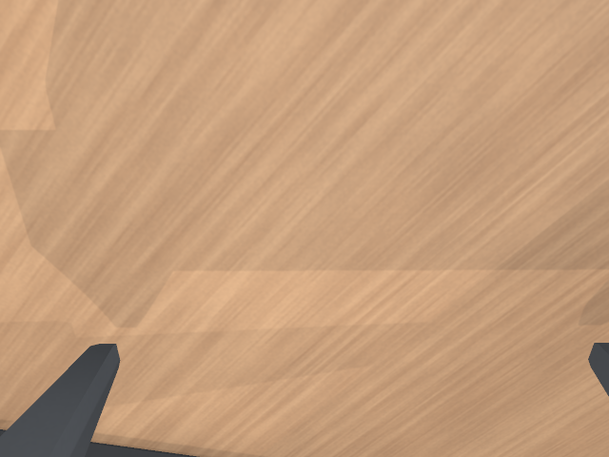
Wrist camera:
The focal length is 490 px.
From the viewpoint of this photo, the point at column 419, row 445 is 114 mm away.
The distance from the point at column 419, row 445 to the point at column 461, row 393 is 18 mm.
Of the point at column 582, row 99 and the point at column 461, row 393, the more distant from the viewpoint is the point at column 461, row 393.
